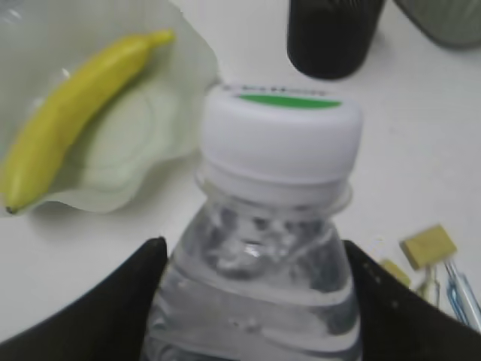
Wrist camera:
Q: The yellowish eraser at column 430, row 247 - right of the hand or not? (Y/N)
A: Y
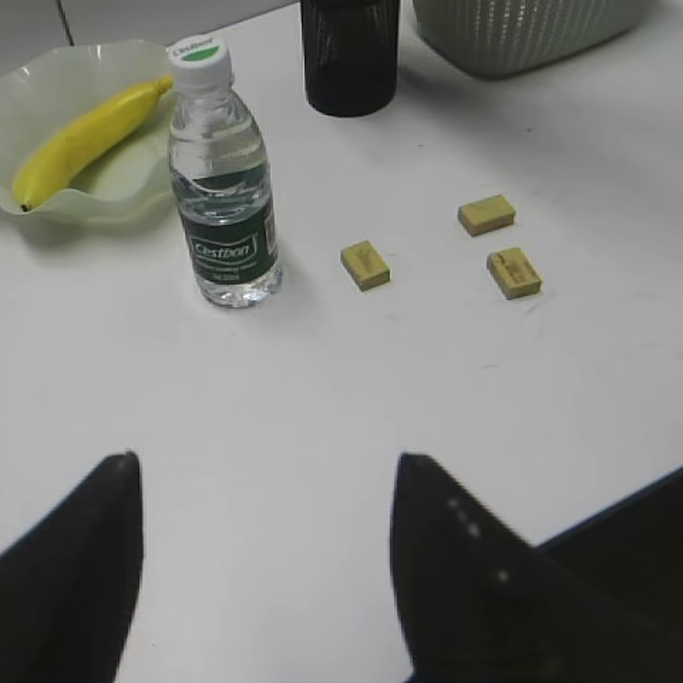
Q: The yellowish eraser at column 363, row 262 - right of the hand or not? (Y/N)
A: Y
